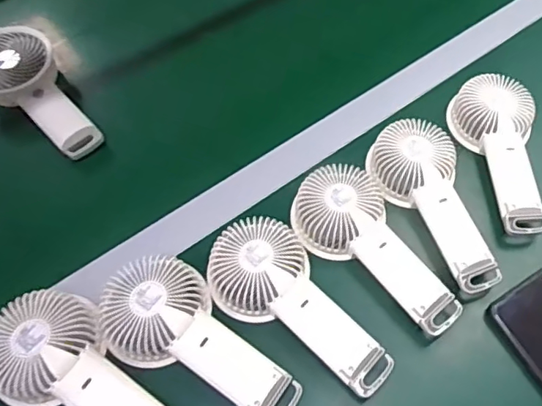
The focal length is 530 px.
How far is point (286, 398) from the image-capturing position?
429 millimetres

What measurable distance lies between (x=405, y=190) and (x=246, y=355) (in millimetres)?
209

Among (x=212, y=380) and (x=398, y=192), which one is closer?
(x=212, y=380)

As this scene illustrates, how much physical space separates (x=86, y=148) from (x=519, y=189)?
43.4cm

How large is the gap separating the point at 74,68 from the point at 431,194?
1.455 feet

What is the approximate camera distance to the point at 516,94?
51.3 cm

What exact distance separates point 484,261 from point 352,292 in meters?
0.120

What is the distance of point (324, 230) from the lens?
0.482 meters

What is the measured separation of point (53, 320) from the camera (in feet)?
1.467

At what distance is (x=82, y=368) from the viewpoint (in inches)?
16.99

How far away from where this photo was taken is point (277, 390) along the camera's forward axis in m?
0.422

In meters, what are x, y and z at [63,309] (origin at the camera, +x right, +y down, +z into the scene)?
(-0.163, 0.084, 0.458)

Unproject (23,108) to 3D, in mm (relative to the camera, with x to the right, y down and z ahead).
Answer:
(-257, -101, 584)

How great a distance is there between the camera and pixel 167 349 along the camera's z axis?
1.429 ft

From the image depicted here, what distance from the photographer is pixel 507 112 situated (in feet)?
1.663

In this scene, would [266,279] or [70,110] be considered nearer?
[266,279]

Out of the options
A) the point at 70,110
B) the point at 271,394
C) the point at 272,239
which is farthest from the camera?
the point at 70,110

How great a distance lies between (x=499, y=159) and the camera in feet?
1.632

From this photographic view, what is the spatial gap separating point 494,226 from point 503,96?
135 millimetres

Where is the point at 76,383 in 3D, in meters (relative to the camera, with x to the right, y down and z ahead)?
(-0.140, 0.132, 0.426)

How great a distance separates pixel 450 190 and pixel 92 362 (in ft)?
1.091

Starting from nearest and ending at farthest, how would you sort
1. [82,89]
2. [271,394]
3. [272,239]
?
1. [271,394]
2. [272,239]
3. [82,89]

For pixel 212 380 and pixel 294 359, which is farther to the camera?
pixel 294 359
